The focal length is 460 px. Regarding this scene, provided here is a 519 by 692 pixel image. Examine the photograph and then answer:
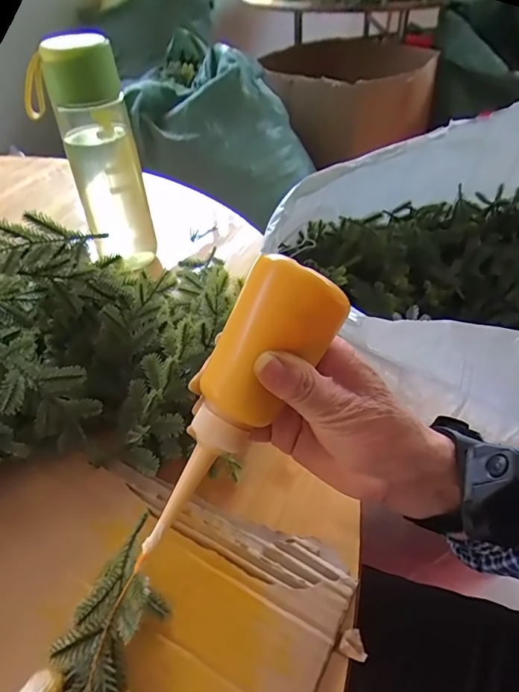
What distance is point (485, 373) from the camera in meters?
0.349

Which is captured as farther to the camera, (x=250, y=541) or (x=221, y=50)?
(x=221, y=50)

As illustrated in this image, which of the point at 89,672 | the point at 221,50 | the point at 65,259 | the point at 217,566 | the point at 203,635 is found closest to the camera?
the point at 89,672

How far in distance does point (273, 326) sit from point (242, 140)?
1.152 meters

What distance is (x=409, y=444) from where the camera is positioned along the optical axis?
24.3cm

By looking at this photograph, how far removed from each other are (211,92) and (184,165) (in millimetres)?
188

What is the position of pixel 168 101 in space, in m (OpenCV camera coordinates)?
(-0.230, -0.616, 1.169)

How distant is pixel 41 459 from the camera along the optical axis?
33.3 cm

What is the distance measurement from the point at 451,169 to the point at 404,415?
618 millimetres

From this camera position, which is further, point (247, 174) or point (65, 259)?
point (247, 174)

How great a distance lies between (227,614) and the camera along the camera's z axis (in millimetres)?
267

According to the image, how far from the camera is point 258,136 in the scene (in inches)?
49.93

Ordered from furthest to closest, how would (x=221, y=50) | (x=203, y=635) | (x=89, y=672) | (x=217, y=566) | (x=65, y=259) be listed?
(x=221, y=50) > (x=65, y=259) > (x=217, y=566) > (x=203, y=635) > (x=89, y=672)

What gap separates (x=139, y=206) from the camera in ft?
1.685

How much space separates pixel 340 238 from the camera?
0.586 meters

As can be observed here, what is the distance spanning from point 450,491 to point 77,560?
0.739ft

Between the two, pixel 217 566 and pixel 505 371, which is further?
pixel 505 371

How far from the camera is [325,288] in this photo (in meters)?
0.225

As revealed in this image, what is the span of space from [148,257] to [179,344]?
27.2 cm

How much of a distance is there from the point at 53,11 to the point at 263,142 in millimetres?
1003

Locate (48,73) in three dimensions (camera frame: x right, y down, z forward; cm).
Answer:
(-18.4, -23.8, 40.6)

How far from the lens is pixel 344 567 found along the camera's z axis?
29.2cm

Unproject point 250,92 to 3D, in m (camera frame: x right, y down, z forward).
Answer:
(-0.024, -0.665, 1.218)
